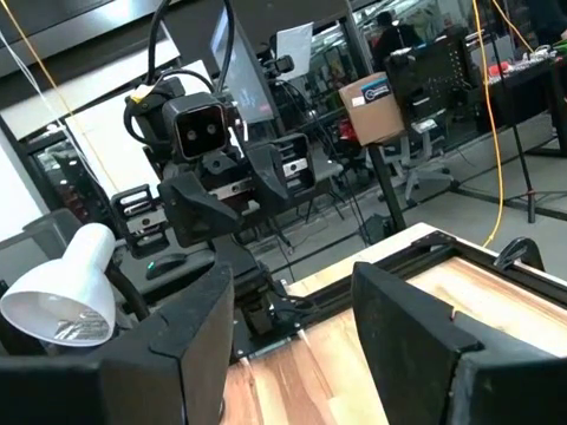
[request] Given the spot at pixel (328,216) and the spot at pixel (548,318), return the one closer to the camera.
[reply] The spot at pixel (548,318).
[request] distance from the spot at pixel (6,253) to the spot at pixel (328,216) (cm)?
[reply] 269 cm.
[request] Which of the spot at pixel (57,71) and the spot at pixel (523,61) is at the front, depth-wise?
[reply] The spot at pixel (523,61).
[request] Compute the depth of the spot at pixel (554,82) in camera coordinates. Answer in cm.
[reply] 288 cm.
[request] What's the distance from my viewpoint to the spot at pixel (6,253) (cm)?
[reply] 169 cm.
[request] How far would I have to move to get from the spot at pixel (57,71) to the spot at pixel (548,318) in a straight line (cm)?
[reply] 358 cm.
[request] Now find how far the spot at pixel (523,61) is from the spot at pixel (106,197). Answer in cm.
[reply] 328 cm.
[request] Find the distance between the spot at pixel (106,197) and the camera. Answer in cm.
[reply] 323 cm.
